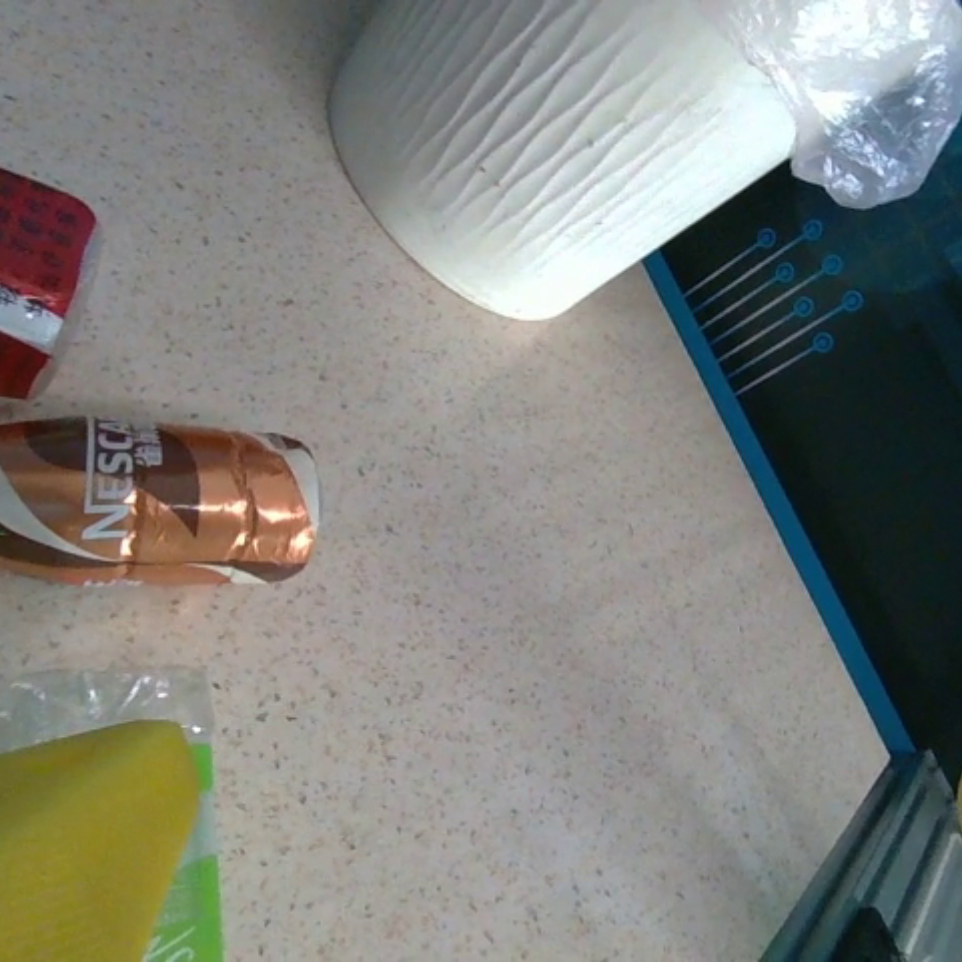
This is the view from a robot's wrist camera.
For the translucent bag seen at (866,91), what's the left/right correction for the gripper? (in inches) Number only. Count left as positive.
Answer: -5.6
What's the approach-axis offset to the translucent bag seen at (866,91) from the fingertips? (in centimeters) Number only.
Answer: 36.8
